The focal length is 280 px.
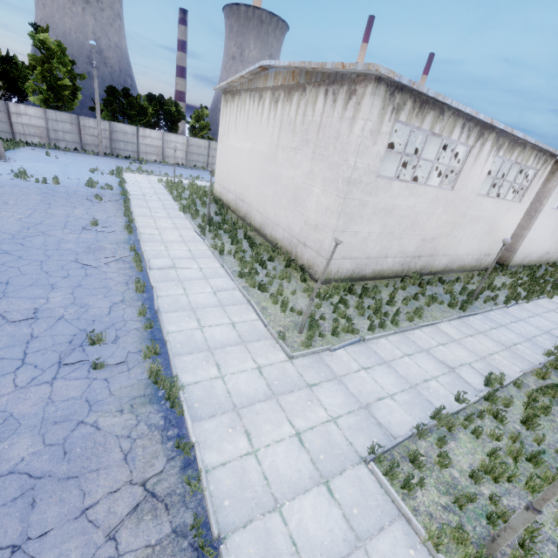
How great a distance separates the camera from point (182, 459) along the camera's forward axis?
5.07 metres

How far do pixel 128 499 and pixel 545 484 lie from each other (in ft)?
25.8

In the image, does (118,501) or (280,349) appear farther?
(280,349)

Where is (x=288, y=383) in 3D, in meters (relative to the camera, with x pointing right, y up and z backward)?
(0.23, -2.67, -7.16)

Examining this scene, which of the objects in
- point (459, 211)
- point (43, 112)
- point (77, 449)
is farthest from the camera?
point (43, 112)

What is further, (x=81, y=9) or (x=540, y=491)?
(x=81, y=9)

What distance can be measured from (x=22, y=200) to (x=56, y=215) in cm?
301

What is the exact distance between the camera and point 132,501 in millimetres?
4312

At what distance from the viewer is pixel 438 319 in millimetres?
12016

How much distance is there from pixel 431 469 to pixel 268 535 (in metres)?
3.67

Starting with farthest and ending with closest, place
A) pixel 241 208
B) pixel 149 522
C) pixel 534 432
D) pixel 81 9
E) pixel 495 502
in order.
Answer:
pixel 81 9 → pixel 241 208 → pixel 534 432 → pixel 495 502 → pixel 149 522

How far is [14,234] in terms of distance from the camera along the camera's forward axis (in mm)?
11414

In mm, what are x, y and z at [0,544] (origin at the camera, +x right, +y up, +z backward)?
(-3691, -3518, -3697)

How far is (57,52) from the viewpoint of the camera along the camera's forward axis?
2889 centimetres

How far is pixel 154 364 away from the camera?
6473mm

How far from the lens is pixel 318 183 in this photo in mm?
12273

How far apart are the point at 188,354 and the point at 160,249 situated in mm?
7063

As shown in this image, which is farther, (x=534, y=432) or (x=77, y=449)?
(x=534, y=432)

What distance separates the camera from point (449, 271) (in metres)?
18.0

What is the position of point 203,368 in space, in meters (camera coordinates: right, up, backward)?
(-1.91, -2.26, -7.05)

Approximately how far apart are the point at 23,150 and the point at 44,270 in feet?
87.0

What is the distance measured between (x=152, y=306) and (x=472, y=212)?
56.6 feet

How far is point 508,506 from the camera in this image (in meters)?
5.44
